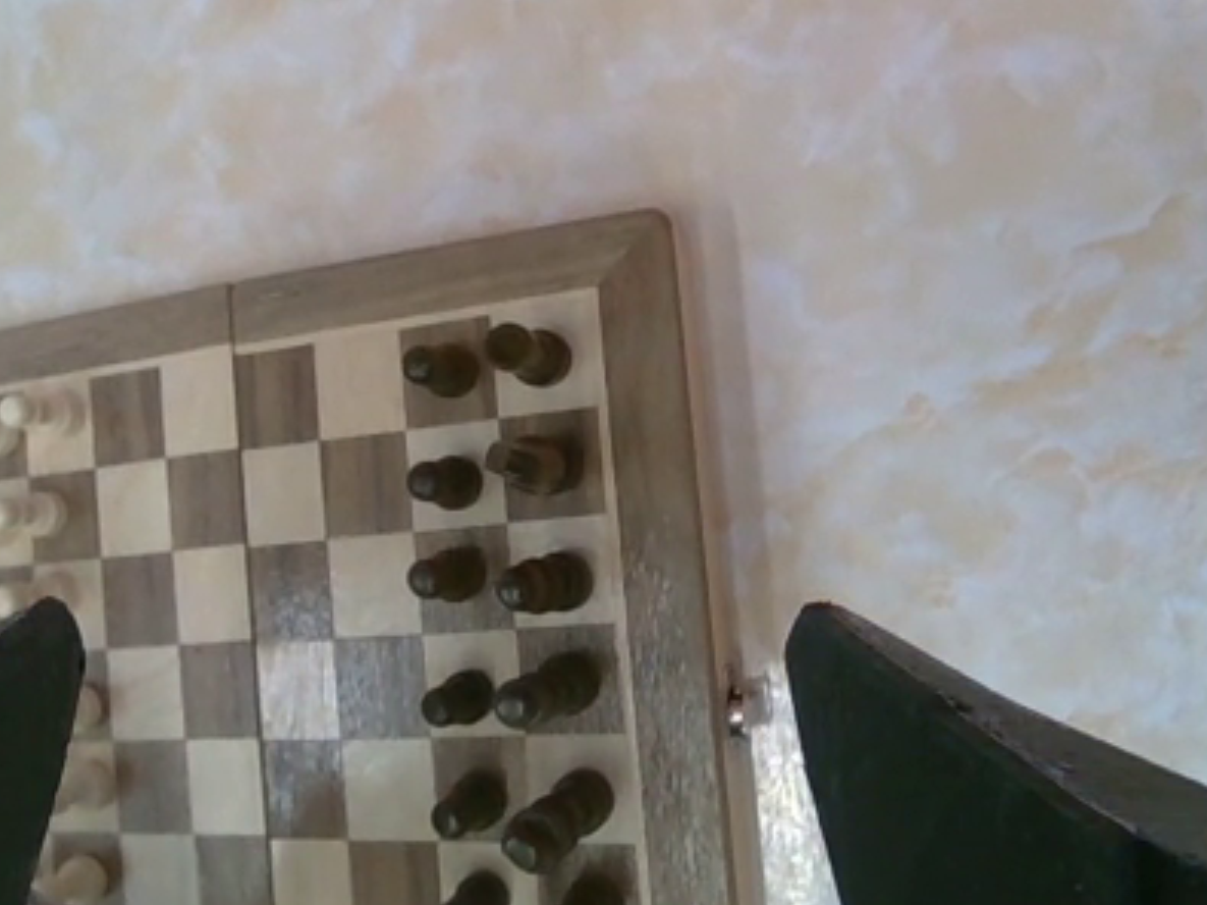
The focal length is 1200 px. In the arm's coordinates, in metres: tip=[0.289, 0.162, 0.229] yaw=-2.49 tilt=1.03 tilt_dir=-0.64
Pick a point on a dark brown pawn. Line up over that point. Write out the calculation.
Dark brown pawn: pixel (536, 356)
Where the gripper would land: (749, 608)
Error right in the image: about -0.048 m
Error up in the image: about 0.068 m
Image right, in the arm's axes = (cos(yaw), sin(yaw)) = (cos(-2.49), sin(-2.49)) = (-0.795, -0.606)
Image up, in the arm's axes = (-sin(yaw), cos(yaw)) = (0.606, -0.795)
Move = error right * image right + error up * image up = -0.048 * (-0.795, -0.606) + 0.068 * (0.606, -0.795) = (0.079, -0.025) m
Target = tip + move = (0.289, 0.162) + (0.079, -0.025) = (0.368, 0.137) m
Distance to move = sqrt(0.079^2 + (-0.025)^2) = 0.083 m
Already lined up (within 0.02 m)? 0.083 >= 0.02, so no
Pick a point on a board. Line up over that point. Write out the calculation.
Board: pixel (242, 530)
Where the gripper would land: (749, 608)
Error right in the image: about -0.154 m
Error up in the image: about 0.023 m
Image right, in the arm's axes = (cos(yaw), sin(yaw)) = (cos(-2.49), sin(-2.49)) = (-0.795, -0.606)
Image up, in the arm's axes = (-sin(yaw), cos(yaw)) = (0.606, -0.795)
Move = error right * image right + error up * image up = -0.154 * (-0.795, -0.606) + 0.023 * (0.606, -0.795) = (0.136, 0.075) m
Target = tip + move = (0.289, 0.162) + (0.136, 0.075) = (0.425, 0.237) m
Distance to move = sqrt(0.136^2 + 0.075^2) = 0.155 m
Already lined up (within 0.02 m)? 0.155 >= 0.02, so no
